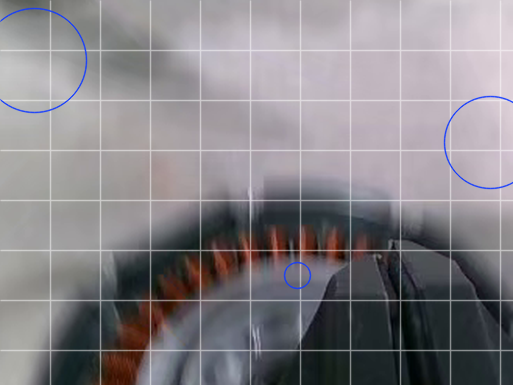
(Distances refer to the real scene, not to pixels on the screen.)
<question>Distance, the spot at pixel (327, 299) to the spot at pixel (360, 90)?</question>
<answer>12.8 centimeters</answer>
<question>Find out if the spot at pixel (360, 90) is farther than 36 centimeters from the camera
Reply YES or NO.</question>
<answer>NO</answer>
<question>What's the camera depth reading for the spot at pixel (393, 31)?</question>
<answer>20.9 centimeters</answer>
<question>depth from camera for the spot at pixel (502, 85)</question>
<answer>19.0 centimeters</answer>
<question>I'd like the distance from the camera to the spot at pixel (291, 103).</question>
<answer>19.1 centimeters</answer>
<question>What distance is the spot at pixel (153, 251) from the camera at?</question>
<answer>14.6 centimeters</answer>
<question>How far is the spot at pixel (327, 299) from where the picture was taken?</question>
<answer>7.5 centimeters</answer>
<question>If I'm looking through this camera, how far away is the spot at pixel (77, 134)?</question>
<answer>18.7 centimeters</answer>
